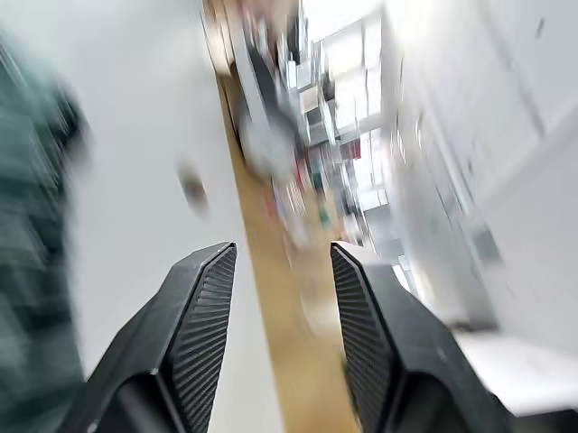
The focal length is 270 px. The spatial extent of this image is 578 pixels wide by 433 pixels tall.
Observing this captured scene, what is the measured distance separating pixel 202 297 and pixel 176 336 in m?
0.014

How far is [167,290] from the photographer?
0.067m

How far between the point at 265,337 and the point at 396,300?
0.354 m

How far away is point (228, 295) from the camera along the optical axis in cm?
9.3

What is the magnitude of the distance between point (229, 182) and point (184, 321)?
401 millimetres

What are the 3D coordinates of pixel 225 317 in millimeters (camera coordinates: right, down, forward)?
(-20, 28, 90)

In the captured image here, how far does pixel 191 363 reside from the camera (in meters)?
0.063

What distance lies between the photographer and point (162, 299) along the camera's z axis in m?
0.065

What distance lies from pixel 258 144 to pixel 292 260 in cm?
25.1

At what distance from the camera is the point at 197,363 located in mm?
66

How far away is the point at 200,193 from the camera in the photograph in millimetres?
349

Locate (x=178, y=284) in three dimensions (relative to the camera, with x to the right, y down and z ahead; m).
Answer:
(-0.027, 0.013, 0.068)

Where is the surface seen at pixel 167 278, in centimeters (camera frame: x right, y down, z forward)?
(-3.1, 1.2, 7.1)

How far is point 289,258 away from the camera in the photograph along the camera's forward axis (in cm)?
59.4

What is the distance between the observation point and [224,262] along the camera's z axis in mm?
89

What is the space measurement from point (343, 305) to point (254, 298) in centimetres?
32.4

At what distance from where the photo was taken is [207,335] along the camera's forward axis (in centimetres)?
7.3
